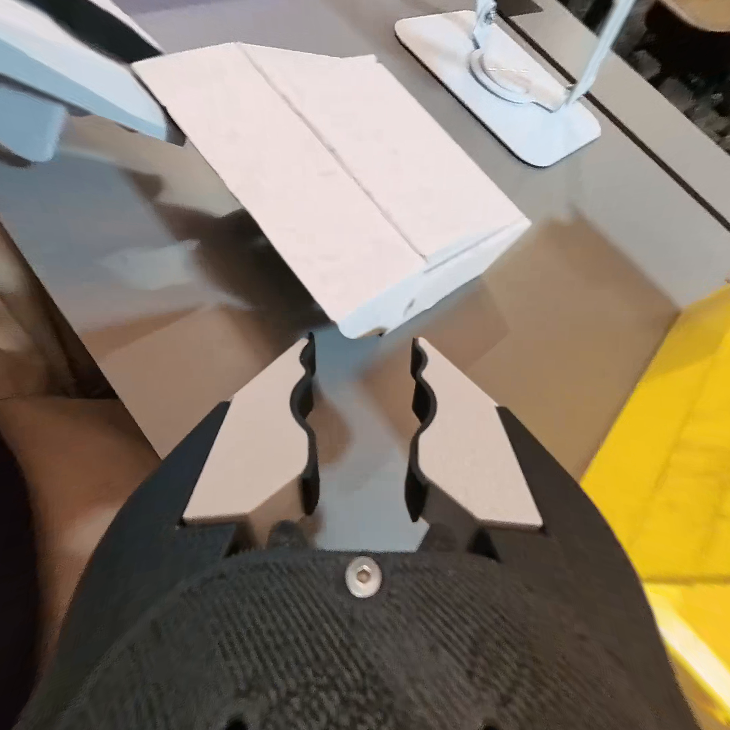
### So how far away from us is the point at (65,156) in this picture (mm)? Leave out the unit.
184

### Range to the point at (605,58) (mm)? Leave out the unit.
441

### What is the true 3D distance from the point at (65,156) to the point at (707,57) (mm)? Leave out the unit.
2387

### How far off is the point at (707,57) from whoever took this picture (mm)? Leave out the unit.
1346

### How far apart are the point at (540,35) and the point at (613,372) in real space, point to point (mm)? Leave out the unit.
489

### Which lies at a shorter distance from the camera: the point at (65,702) or the point at (540,35)?
point at (65,702)

